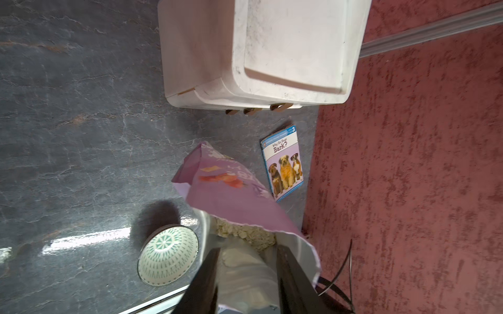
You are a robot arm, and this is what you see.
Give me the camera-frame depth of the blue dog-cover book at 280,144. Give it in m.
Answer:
I'd say 0.594 meters.
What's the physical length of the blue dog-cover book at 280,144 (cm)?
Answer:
It measures roughly 22.6 centimeters.
